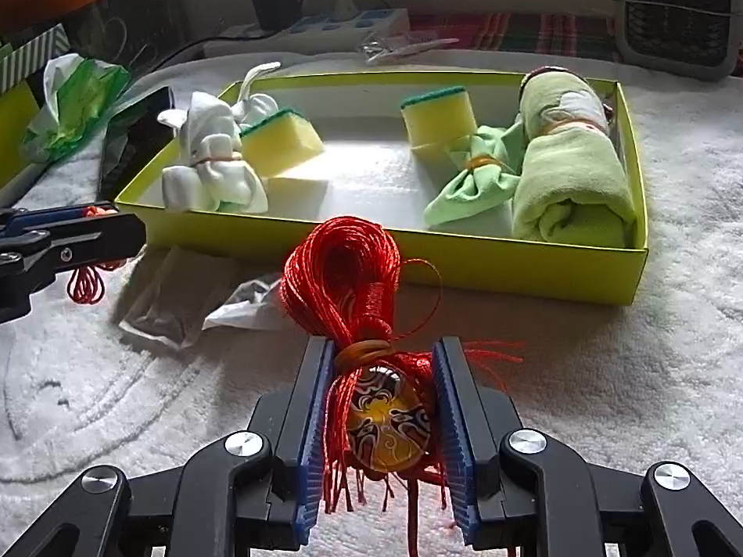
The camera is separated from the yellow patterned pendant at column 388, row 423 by 10 cm.
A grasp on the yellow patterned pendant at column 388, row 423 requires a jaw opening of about 2 cm.
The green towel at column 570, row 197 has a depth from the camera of 18 cm.
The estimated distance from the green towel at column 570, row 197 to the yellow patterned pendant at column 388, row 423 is 12 cm.
